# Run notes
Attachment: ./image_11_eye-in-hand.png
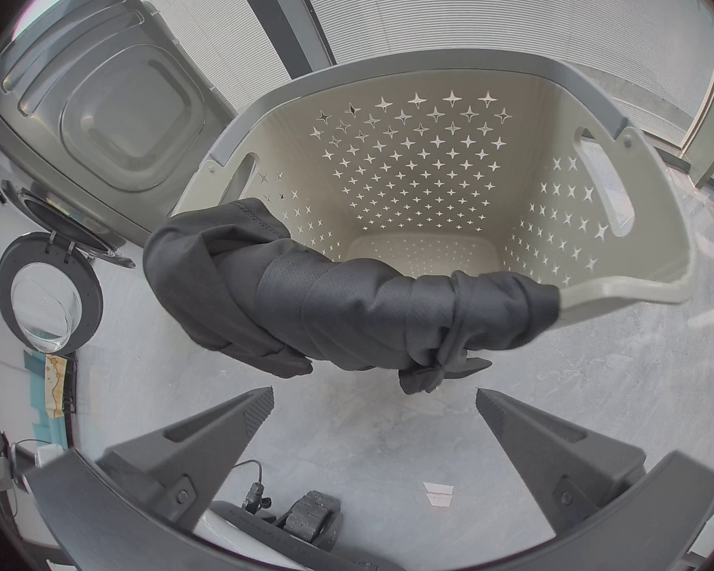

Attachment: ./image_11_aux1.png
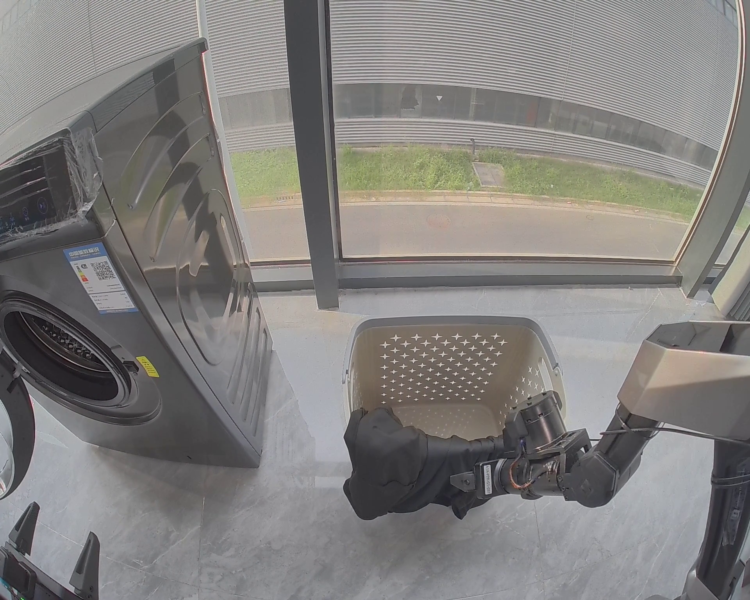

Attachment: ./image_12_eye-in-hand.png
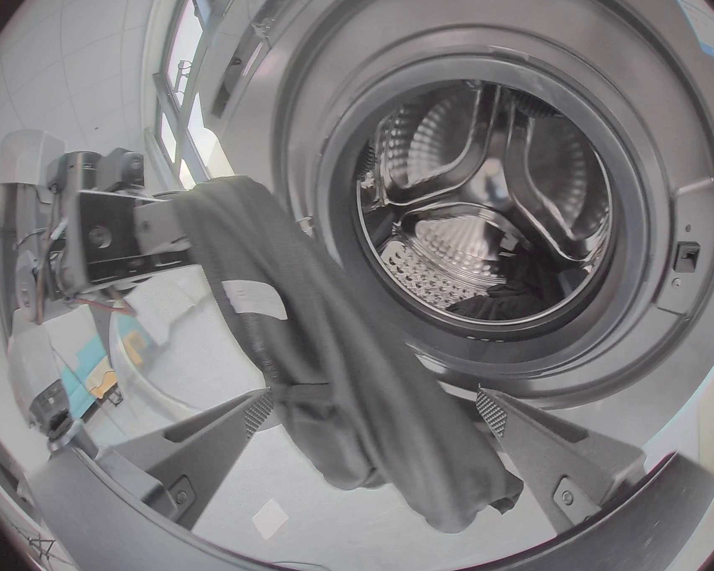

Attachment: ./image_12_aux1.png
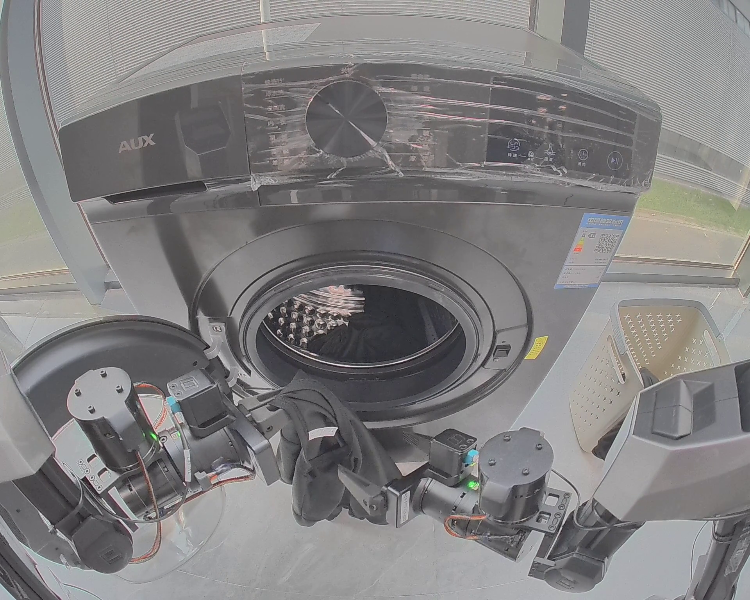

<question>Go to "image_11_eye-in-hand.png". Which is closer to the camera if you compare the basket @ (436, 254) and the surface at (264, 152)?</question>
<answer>The surface at (264, 152).</answer>
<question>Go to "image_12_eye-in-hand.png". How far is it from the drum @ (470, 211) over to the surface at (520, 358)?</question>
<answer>12.3 in.</answer>
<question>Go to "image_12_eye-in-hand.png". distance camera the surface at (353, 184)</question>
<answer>10.3 in.</answer>
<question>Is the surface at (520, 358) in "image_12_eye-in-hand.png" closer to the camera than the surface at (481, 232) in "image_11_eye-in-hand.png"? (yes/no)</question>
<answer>Yes.</answer>
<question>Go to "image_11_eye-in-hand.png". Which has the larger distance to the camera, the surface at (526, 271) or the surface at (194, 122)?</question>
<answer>The surface at (194, 122).</answer>
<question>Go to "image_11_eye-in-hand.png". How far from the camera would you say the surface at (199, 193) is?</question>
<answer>7.3 in.</answer>
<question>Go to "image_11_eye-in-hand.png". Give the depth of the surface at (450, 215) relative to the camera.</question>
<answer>14.9 in.</answer>
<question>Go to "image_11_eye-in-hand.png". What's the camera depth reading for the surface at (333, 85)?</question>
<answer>7.9 in.</answer>
